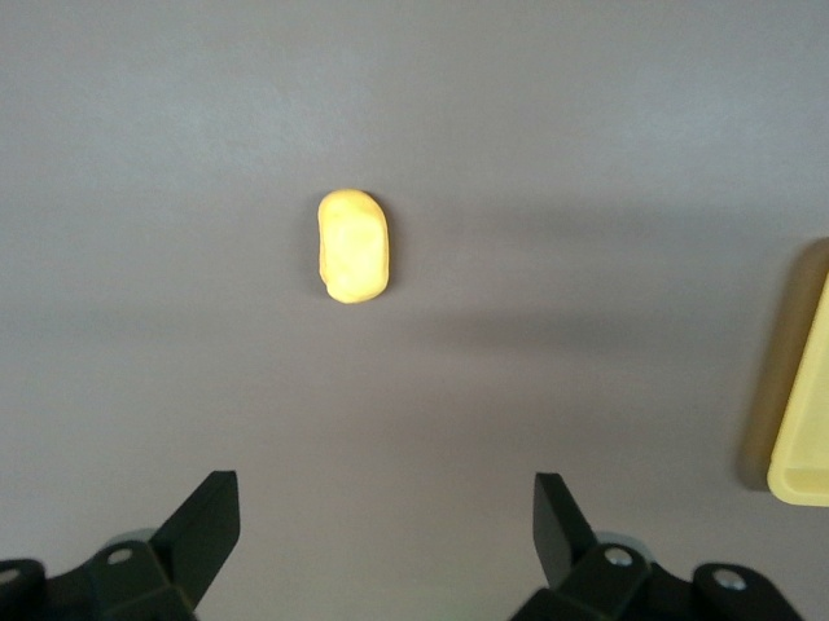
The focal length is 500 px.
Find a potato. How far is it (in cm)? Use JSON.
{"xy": [355, 246], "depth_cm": 38.2}
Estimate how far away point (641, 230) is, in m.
0.426
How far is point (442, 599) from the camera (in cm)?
53.7
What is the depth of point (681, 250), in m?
0.431
